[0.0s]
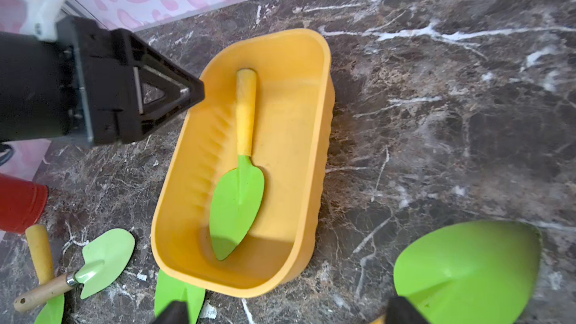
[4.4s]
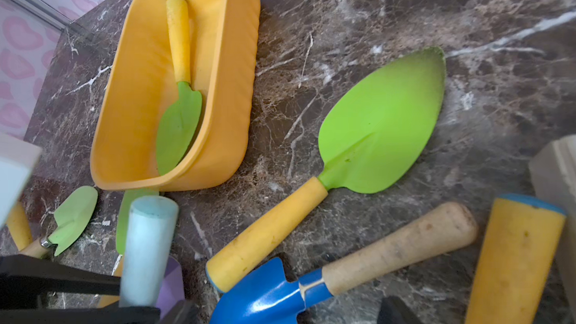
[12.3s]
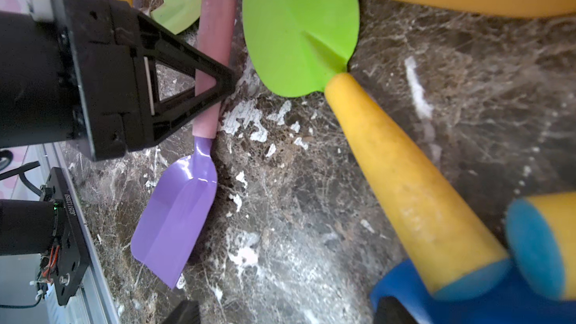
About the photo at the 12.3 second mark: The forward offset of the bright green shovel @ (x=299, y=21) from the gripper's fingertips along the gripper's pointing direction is 11.2 centimetres.
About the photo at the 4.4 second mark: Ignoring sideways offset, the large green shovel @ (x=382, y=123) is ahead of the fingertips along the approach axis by 11.6 centimetres.
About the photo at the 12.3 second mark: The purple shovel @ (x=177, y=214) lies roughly 12.9 centimetres from the fingertips.
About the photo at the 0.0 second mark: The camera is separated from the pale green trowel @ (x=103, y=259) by 36.6 centimetres.
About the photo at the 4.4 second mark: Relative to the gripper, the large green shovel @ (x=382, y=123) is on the right.
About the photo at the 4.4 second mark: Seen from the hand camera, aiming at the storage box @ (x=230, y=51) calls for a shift up.
